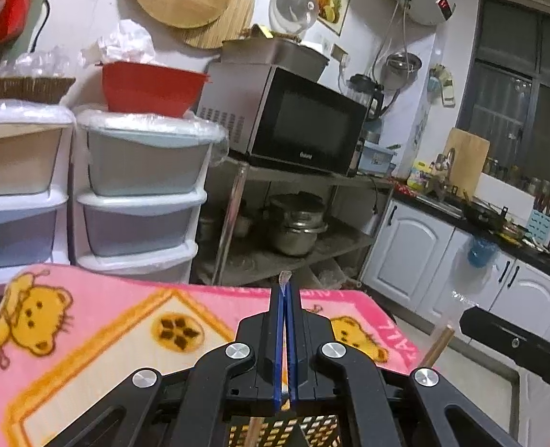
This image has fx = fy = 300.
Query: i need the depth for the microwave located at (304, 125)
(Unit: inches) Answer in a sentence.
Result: The range from the camera to the microwave located at (304, 125) is 32.6 inches.
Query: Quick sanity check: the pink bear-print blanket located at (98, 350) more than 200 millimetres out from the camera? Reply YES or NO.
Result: YES
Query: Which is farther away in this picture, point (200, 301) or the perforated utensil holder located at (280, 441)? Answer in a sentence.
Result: Checking point (200, 301) against the perforated utensil holder located at (280, 441), the farther from the camera turns out to be point (200, 301).
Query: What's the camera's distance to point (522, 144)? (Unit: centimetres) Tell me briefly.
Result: The camera is separated from point (522, 144) by 156.0 centimetres.
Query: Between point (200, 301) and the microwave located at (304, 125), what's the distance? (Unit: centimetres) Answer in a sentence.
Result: The vector from point (200, 301) to the microwave located at (304, 125) has a length of 57.1 centimetres.
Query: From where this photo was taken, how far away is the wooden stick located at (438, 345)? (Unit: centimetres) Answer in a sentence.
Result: Along the camera's viewing axis, the wooden stick located at (438, 345) is 14.7 centimetres out.
